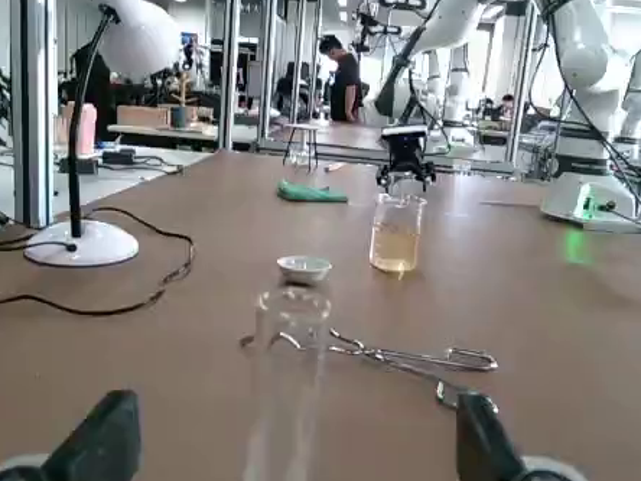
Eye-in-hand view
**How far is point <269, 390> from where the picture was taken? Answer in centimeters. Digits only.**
15.3

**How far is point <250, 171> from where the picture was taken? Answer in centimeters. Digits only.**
159.1

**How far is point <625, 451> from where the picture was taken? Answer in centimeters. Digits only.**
40.2

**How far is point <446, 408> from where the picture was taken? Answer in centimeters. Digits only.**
44.1

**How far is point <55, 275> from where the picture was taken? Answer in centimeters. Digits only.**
65.5

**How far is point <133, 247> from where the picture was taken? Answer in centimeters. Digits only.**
76.0

